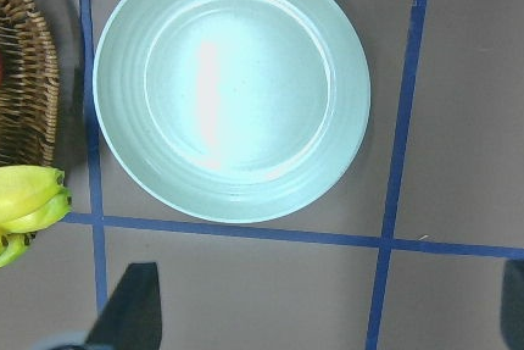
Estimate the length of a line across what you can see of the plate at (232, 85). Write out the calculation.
True size ~ 19.7 cm
Opposite edges: (94, 87), (369, 87)
Apparent size = 369 - 94 = 275 px
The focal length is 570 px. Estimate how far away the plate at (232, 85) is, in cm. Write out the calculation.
Distance = focal length * true size / apparent size = 570 * 19.7 / 275 = 40.8 cm
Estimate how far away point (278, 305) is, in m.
0.493
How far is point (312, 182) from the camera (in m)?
0.429
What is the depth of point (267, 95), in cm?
42.1
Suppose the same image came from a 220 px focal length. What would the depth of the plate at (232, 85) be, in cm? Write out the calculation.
Distance = focal length * true size / apparent size = 220 * 19.7 / 275 = 15.8 cm
